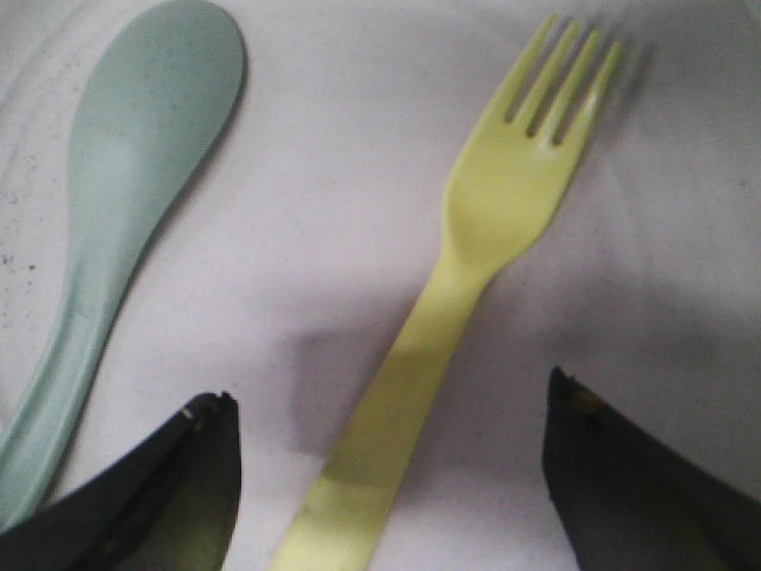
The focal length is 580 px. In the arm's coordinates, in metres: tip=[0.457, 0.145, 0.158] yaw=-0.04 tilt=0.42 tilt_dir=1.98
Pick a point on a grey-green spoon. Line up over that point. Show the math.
Grey-green spoon: pixel (162, 89)
Spot straight below the gripper: (408, 409)
Offset right in the image ≈ -0.054 m
Offset up in the image ≈ 0.076 m
Image right, in the arm's axes = (cos(yaw), sin(yaw)) = (cos(-0.04), sin(-0.04)) = (0.999, -0.040)
Image up, in the arm's axes = (-sin(yaw), cos(yaw)) = (0.040, 0.999)
Move = offset right × image right + offset up × image up = -0.054 × (0.999, -0.040) + 0.076 × (0.040, 0.999) = (-0.051, 0.078) m
Goal = tip + move = (0.457, 0.145) + (-0.051, 0.078) = (0.406, 0.223) m
Length of the move = √((-0.051)² + 0.078²) = 0.093 m
Lined up before moving (within 0.02 m)? 0.093 ≥ 0.02, so no
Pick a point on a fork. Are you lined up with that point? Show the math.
Fork: pixel (516, 163)
Spot straight below the gripper: (408, 409)
Offset right in the image ≈ 0.026 m
Offset up in the image ≈ 0.056 m
Image right, in the arm's axes = (cos(yaw), sin(yaw)) = (cos(-0.04), sin(-0.04)) = (0.999, -0.040)
Image up, in the arm's axes = (-sin(yaw), cos(yaw)) = (0.040, 0.999)
Move = offset right × image right + offset up × image up = 0.026 × (0.999, -0.040) + 0.056 × (0.040, 0.999) = (0.028, 0.055) m
Goal = tip + move = (0.457, 0.145) + (0.028, 0.055) = (0.485, 0.200) m
Length of the move = √(0.028² + 0.055²) = 0.062 m
Lined up (within 0.02 m)? 0.062 ≥ 0.02, so no
